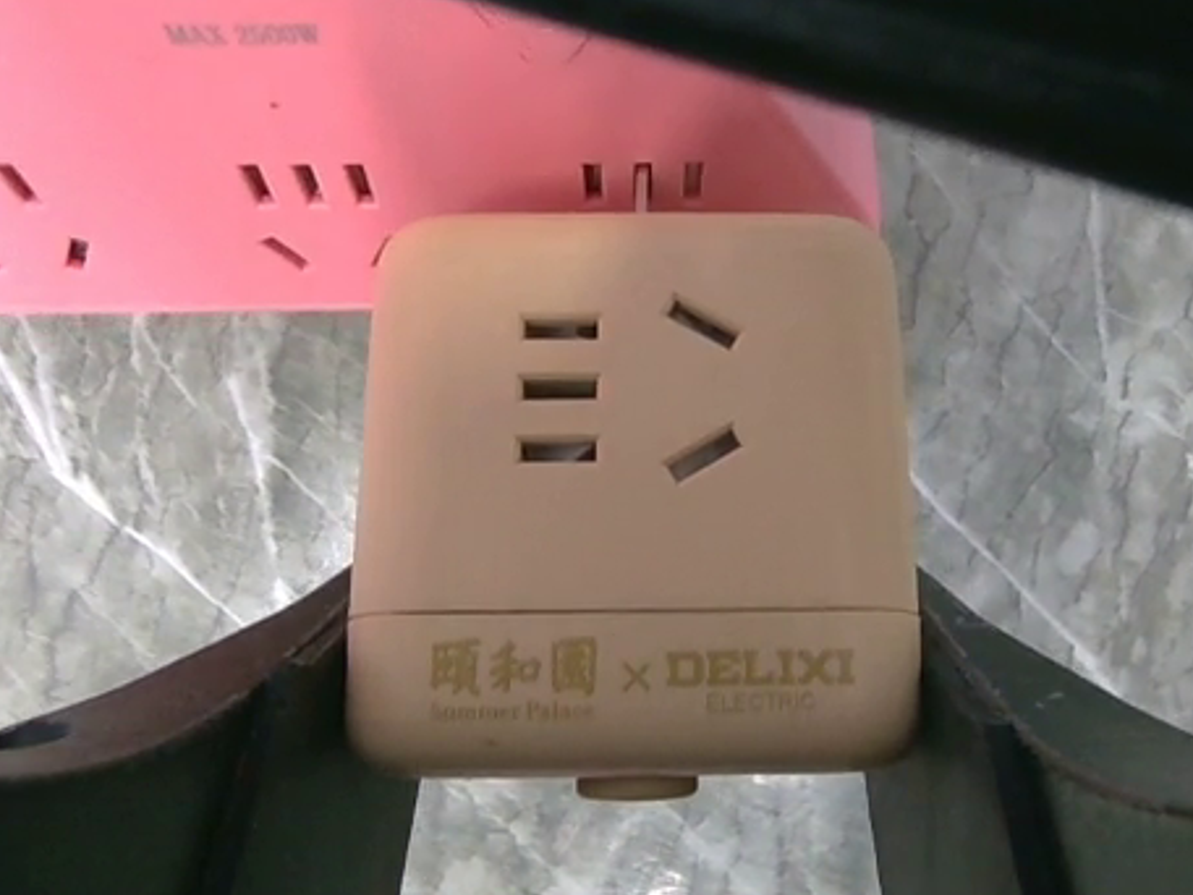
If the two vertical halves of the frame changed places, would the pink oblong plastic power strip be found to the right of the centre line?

Yes.

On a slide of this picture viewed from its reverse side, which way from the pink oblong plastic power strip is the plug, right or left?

Left.

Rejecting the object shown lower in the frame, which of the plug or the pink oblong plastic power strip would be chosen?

The pink oblong plastic power strip.

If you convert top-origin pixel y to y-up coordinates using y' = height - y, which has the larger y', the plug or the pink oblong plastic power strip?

The pink oblong plastic power strip.

